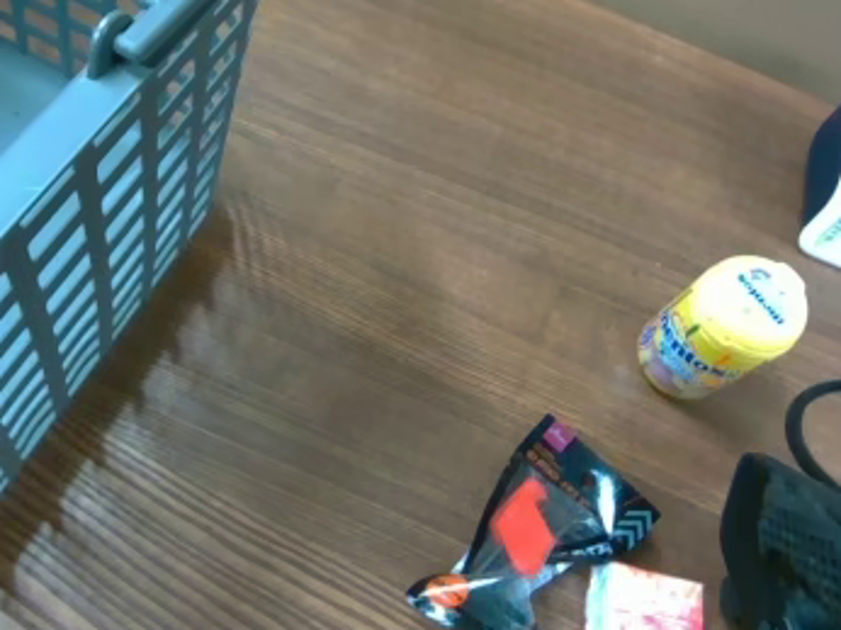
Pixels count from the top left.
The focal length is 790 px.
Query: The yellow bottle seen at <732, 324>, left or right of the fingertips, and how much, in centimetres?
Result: 21.7 right
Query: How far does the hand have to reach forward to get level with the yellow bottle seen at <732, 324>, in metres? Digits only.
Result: 0.286
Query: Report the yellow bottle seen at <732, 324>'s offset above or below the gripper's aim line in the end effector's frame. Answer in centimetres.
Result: 16.5 down
